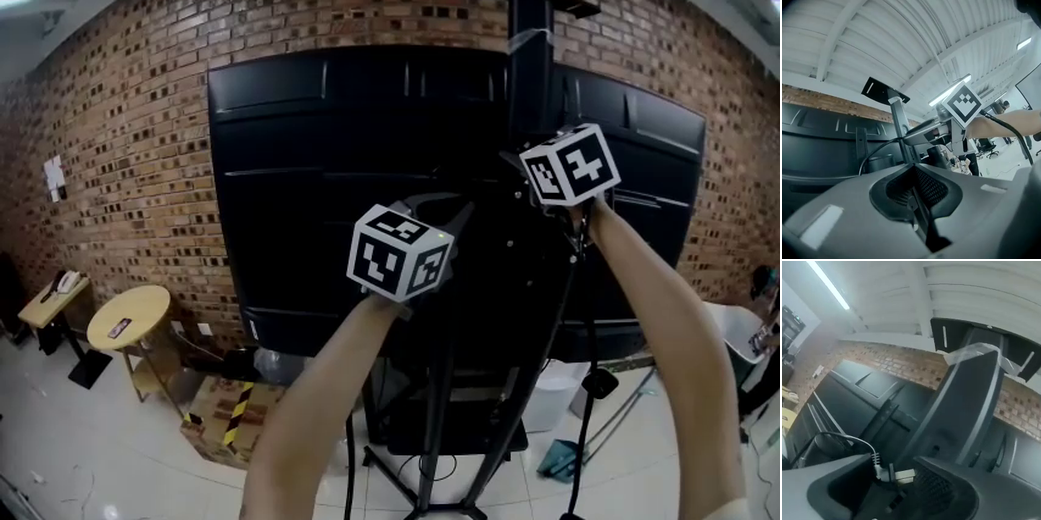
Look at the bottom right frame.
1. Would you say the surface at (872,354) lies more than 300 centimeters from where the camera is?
no
